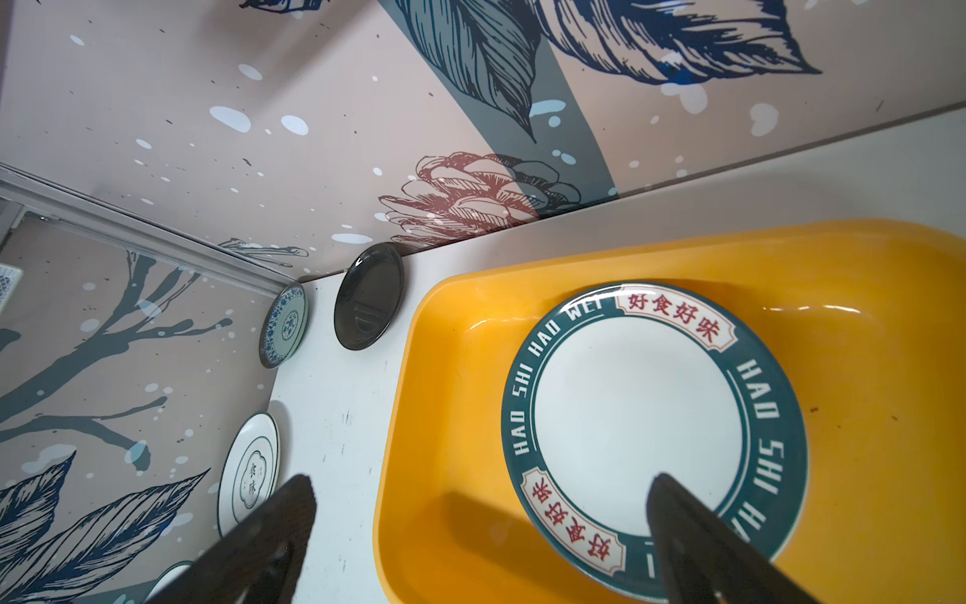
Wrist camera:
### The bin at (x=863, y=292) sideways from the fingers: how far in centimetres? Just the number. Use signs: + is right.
21.9

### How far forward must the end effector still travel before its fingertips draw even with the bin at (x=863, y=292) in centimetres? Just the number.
10.9

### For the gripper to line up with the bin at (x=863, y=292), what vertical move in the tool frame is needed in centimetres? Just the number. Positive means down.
-0.3

